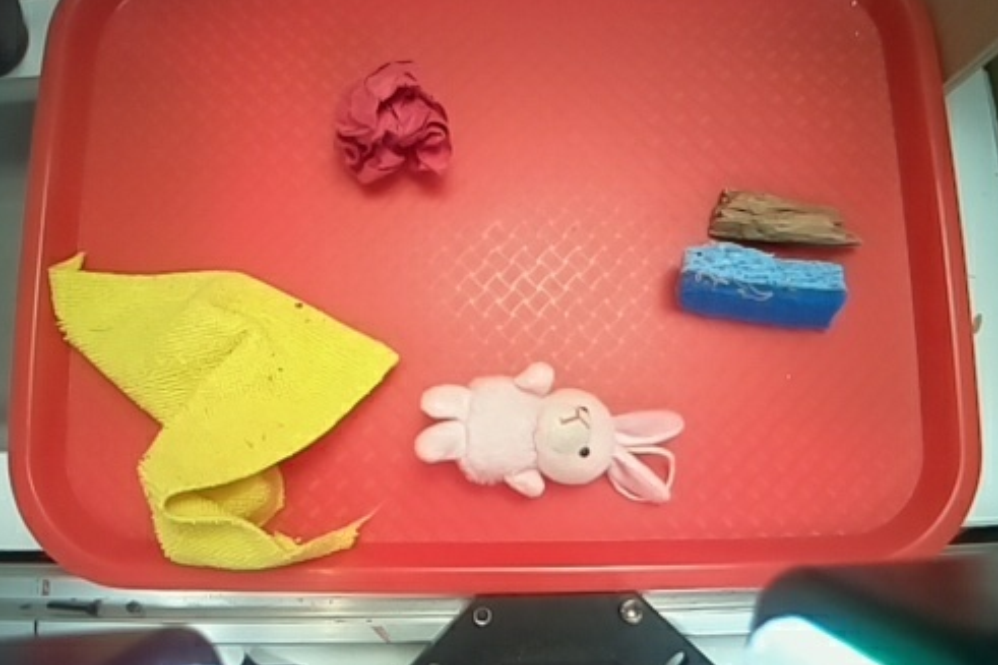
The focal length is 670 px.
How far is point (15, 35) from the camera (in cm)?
30.0
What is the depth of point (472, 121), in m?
0.30
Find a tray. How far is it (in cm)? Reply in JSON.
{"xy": [496, 558], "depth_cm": 27.3}
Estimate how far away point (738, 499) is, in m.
0.29
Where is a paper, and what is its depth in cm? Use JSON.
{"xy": [391, 125], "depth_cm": 28.9}
